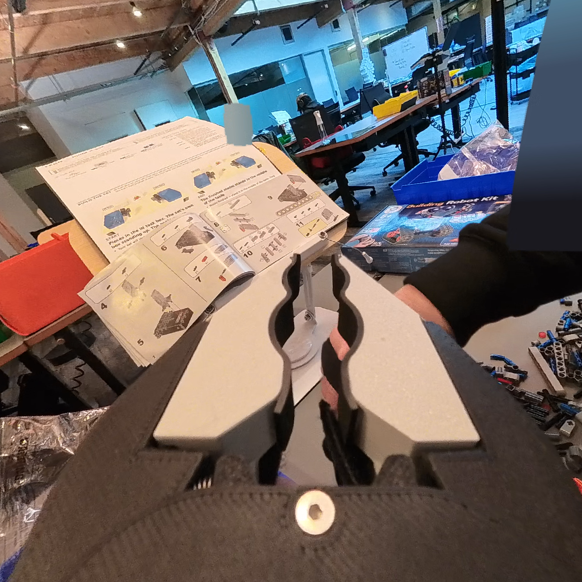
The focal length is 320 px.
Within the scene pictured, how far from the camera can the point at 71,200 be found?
455mm

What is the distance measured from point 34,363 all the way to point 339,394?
6.594ft

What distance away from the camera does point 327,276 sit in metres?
0.737

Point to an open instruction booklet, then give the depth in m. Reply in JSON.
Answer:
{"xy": [185, 242], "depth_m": 0.408}

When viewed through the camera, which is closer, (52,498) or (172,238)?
(52,498)

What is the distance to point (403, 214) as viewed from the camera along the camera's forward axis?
0.716 meters

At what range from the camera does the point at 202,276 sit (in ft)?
1.272

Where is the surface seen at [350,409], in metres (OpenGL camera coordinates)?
(0.014, -0.026, -0.069)

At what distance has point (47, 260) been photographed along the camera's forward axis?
4.487 feet

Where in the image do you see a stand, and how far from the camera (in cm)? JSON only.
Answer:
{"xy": [302, 344], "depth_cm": 53.8}

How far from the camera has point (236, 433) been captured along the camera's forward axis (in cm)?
6.6

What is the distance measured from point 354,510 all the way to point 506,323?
0.466 m

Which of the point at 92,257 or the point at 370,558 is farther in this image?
the point at 92,257

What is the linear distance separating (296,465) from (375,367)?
0.344m

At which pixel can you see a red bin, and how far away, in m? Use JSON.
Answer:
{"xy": [30, 287], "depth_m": 1.349}

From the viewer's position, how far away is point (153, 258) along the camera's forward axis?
1.321ft

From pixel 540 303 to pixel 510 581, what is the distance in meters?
0.280

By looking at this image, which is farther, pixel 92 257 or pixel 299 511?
pixel 92 257

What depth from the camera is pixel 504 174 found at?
0.589m

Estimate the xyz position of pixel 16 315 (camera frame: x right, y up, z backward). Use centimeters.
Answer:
(-106.1, -9.5, -134.0)
